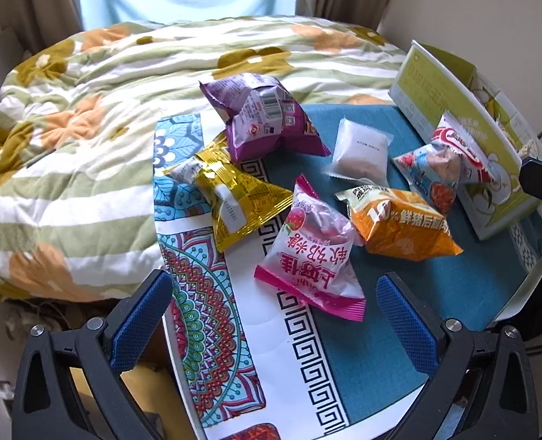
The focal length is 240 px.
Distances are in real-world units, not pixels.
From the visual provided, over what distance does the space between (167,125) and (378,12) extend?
4.940 ft

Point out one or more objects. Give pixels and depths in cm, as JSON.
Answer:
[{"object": "teal mat", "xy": [426, 290], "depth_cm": 22.2}, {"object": "pink strawberry packet", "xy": [311, 254], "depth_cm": 18.9}, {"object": "orange packet", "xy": [402, 225], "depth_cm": 18.2}, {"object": "patterned cloth", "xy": [205, 317], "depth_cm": 19.5}, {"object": "quilted bed", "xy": [79, 140], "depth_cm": 48.8}, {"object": "green box", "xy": [473, 128], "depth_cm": 21.0}]

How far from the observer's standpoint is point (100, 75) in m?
0.574

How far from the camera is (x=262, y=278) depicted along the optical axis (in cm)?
20.8

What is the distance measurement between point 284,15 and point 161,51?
2.368 feet

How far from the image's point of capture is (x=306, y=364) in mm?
185

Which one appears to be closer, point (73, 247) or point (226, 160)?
point (226, 160)

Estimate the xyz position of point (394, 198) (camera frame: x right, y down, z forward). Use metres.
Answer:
(0.108, -0.018, 0.192)

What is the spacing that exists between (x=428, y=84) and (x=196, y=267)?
0.385 m

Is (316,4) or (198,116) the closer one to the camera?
(198,116)

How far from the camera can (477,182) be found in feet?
0.697

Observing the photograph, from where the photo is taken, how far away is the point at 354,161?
0.812 ft

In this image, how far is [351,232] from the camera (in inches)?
7.22

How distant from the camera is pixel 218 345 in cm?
18.6

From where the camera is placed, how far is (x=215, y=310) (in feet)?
0.655

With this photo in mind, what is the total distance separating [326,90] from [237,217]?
57.5cm

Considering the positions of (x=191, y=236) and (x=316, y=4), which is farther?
(x=316, y=4)

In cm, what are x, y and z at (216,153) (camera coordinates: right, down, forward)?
(-5.0, -6.1, 21.4)
